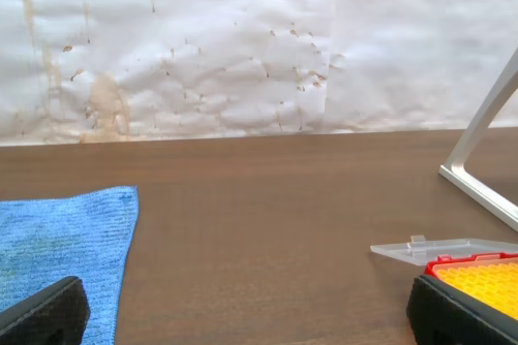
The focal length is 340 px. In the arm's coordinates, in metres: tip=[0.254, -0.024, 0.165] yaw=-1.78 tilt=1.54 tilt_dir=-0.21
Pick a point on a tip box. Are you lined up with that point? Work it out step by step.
Tip box: pixel (506, 281)
Where the gripper would land if lowered vertically: below the image
Error right in the image ≈ 0.198 m
Error up in the image ≈ 0.127 m
Image right, in the arm's axes = (cos(yaw), sin(yaw)) = (cos(-1.78), sin(-1.78)) = (-0.208, -0.978)
Image up, in the arm's axes = (-sin(yaw), cos(yaw)) = (0.978, -0.208)
Move = error right * image right + error up * image up = 0.198 * (-0.208, -0.978) + 0.127 * (0.978, -0.208) = (0.083, -0.220) m
New position = tip + move = (0.254, -0.024) + (0.083, -0.220) = (0.337, -0.244) m
Distance to move = sqrt(0.083^2 + (-0.220)^2) = 0.235 m
Lined up (within 0.02 m)? 0.235 >= 0.02, so no
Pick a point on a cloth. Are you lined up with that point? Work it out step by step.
Cloth: pixel (10, 256)
Where the gripper would land if lowered vertically: below the image
Error right in the image ≈ -0.240 m
Error up in the image ≈ 0.174 m
Image right, in the arm's axes = (cos(yaw), sin(yaw)) = (cos(-1.78), sin(-1.78)) = (-0.208, -0.978)
Image up, in the arm's axes = (-sin(yaw), cos(yaw)) = (0.978, -0.208)
Move = error right * image right + error up * image up = -0.240 * (-0.208, -0.978) + 0.174 * (0.978, -0.208) = (0.220, 0.199) m
New position = tip + move = (0.254, -0.024) + (0.220, 0.199) = (0.474, 0.175) m
Distance to move = sqrt(0.220^2 + 0.199^2) = 0.297 m
Lined up (within 0.02 m)? 0.297 >= 0.02, so no
